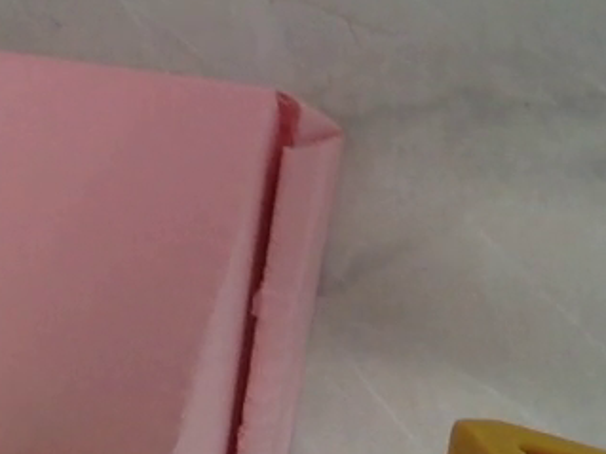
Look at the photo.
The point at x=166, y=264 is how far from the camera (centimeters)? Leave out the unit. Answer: 10.6
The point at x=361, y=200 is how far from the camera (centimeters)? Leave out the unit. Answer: 15.3
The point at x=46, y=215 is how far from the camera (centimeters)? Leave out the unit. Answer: 11.0
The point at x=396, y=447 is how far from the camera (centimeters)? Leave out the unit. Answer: 16.0
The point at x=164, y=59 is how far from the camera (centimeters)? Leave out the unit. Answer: 15.7
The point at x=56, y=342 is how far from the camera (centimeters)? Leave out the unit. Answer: 10.4
